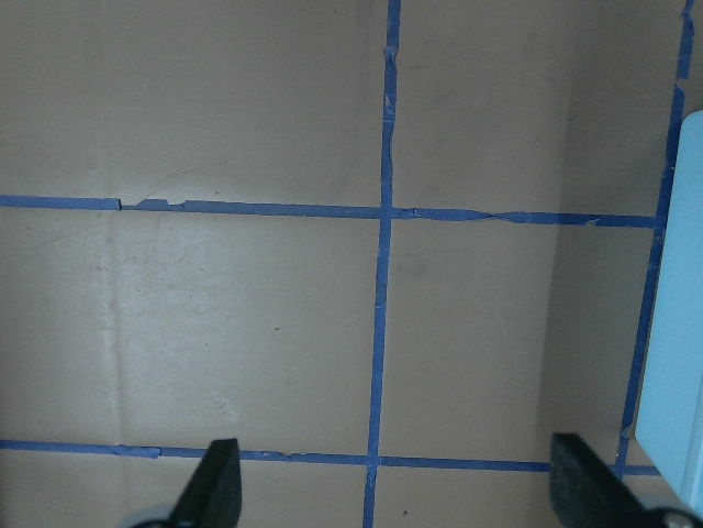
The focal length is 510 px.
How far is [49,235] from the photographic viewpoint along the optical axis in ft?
1.49

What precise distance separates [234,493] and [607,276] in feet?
1.34

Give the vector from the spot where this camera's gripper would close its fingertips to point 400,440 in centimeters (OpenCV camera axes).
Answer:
(3.3, 11.1, 32.9)

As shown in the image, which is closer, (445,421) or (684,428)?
(684,428)

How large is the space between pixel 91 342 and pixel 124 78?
239 millimetres

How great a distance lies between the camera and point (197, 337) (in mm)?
471

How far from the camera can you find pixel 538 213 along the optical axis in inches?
17.36

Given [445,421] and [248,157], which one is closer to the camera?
[248,157]

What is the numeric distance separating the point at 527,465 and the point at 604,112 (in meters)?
0.33

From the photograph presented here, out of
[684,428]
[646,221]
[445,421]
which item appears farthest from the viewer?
[445,421]

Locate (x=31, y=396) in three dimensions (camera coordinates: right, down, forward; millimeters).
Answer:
(-309, 127, 488)

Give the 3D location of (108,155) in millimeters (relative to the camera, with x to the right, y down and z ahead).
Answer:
(-211, -93, 438)

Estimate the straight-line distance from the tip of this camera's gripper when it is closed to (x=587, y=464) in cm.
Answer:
5.8

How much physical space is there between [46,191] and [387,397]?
0.36 metres

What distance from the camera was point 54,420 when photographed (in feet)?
1.62

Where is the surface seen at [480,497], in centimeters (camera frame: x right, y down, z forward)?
(12.4, 22.9, 50.0)

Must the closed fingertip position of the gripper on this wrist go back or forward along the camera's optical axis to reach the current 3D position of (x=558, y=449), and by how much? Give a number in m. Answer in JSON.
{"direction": "back", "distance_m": 0.021}

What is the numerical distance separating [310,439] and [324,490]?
0.186 feet

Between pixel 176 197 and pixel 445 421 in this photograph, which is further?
pixel 445 421

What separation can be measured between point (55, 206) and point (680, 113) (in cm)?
53.9

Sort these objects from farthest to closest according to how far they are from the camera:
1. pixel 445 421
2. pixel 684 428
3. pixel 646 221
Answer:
pixel 445 421
pixel 646 221
pixel 684 428

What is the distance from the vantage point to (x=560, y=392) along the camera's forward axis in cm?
47.5

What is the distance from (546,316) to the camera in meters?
0.46

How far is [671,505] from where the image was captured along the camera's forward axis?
49.9 centimetres

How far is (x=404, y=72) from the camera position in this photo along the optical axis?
1.373ft

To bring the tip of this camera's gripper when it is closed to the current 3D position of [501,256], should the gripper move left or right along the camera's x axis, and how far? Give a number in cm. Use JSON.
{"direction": "right", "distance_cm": 11.8}

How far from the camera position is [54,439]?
497 millimetres
